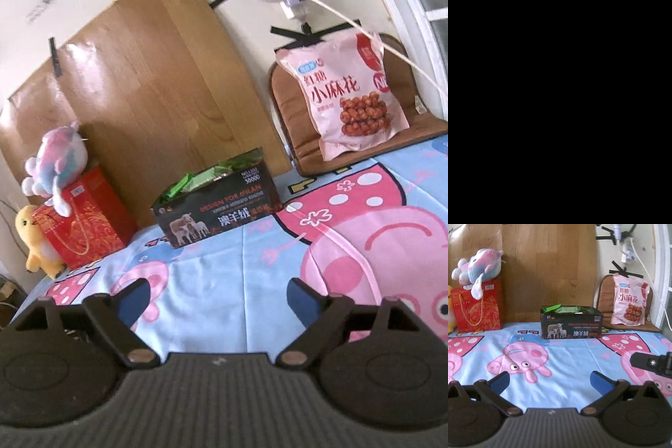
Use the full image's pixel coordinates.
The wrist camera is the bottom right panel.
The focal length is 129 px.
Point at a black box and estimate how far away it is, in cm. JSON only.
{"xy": [572, 328], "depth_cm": 39.0}
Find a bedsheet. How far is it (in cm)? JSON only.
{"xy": [566, 360], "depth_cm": 31.1}
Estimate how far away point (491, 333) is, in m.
0.44
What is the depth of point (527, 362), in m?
0.30
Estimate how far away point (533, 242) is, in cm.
40.1
